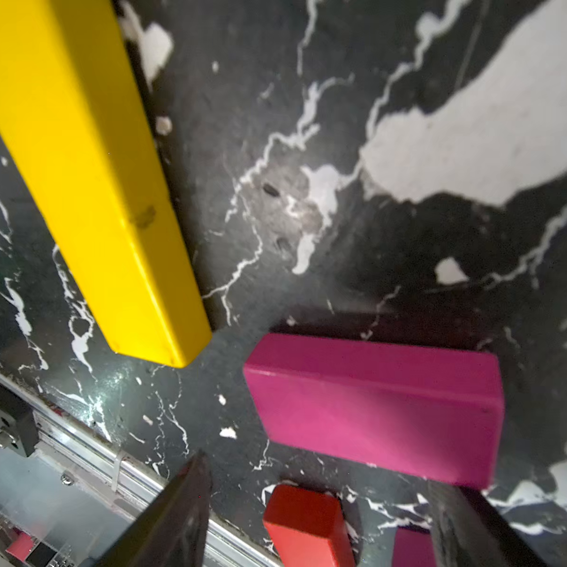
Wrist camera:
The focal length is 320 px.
[INFO] finger alignment to the magenta bar at (375, 407): Right: 1 centimetre / up: 3 centimetres.
